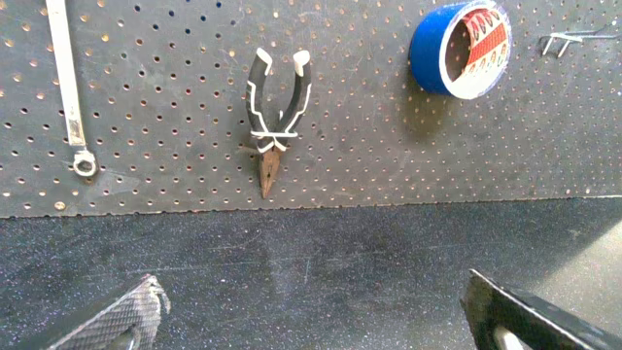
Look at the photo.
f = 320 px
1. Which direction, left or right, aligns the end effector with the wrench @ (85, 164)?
left
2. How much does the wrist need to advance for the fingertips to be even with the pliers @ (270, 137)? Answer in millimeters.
220 millimeters
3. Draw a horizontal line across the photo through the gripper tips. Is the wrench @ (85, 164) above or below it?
above
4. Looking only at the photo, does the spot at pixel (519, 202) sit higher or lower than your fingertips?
higher
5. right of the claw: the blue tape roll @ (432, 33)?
yes
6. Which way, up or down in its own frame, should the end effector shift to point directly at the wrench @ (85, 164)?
down
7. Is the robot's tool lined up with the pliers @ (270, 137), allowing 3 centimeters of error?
no
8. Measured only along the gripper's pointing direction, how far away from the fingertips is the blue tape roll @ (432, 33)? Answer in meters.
0.28 meters
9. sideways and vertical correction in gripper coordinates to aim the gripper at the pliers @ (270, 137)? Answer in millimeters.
48 millimeters to the left; 30 millimeters down
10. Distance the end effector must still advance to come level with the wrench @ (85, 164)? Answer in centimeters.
18 centimeters
